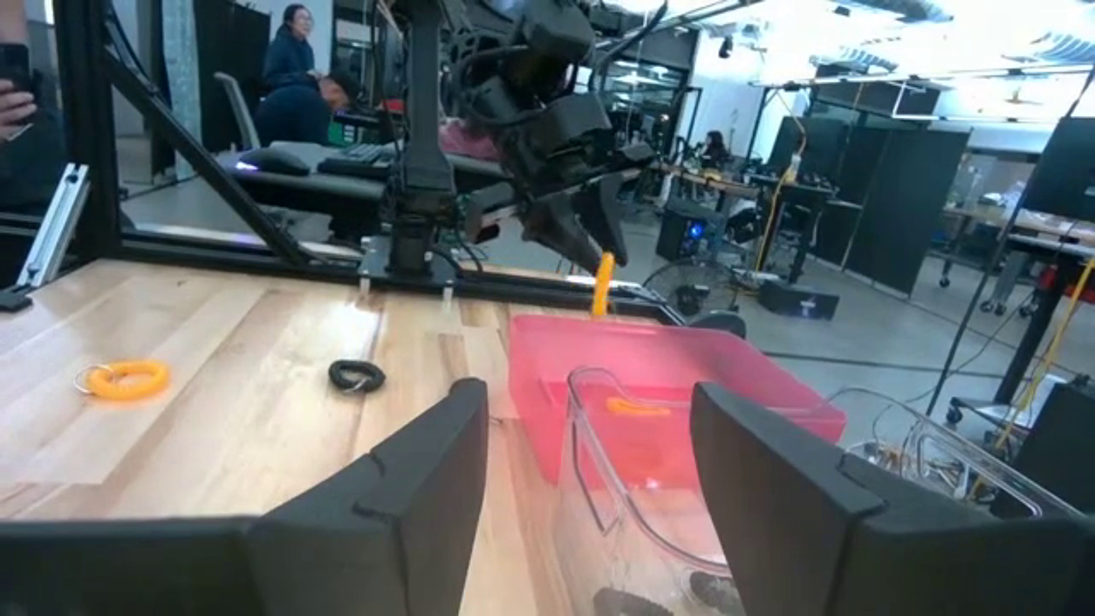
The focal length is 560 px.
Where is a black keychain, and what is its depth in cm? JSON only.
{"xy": [355, 375], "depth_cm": 49.7}
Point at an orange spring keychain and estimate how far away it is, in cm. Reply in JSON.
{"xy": [108, 373], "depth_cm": 42.6}
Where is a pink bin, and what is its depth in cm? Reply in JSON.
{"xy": [659, 358], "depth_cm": 59.0}
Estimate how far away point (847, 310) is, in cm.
467.7
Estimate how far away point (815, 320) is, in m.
4.218
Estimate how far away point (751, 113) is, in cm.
512.1
